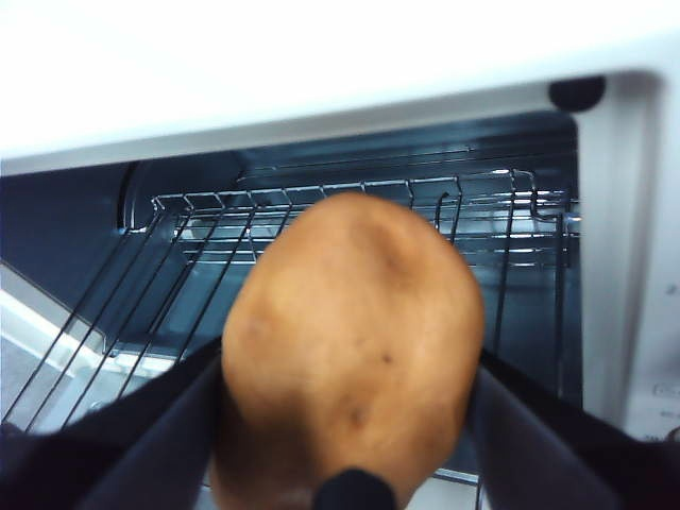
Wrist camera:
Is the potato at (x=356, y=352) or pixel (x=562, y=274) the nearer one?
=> The potato at (x=356, y=352).
